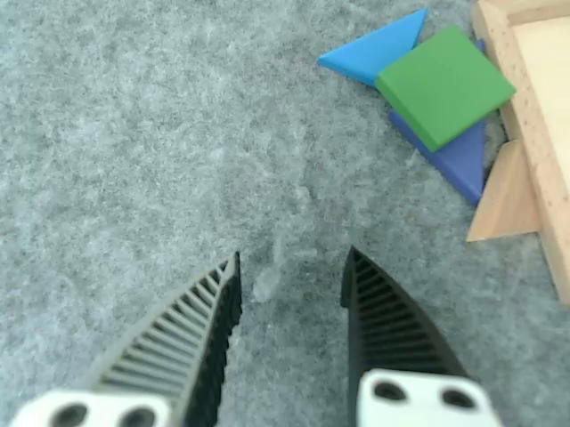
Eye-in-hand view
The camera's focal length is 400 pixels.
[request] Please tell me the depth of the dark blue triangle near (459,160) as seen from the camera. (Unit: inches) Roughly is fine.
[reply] 6 in
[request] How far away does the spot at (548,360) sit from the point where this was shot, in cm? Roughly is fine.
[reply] 14 cm
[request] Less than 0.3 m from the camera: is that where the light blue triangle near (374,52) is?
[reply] yes
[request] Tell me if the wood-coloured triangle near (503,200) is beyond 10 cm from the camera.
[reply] yes
